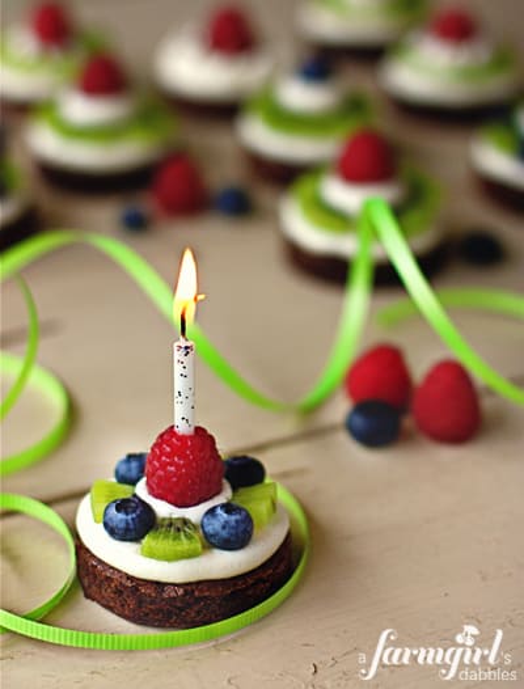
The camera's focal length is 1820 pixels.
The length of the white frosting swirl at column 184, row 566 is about 5.1 cm.
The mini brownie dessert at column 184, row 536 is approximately 5.6 cm in width.
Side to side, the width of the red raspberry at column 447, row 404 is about 2.0 cm.
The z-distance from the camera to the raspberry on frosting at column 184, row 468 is 47.9 cm.
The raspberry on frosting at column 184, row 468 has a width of 2.0 cm.
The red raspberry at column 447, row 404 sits 56.3 cm from the camera.
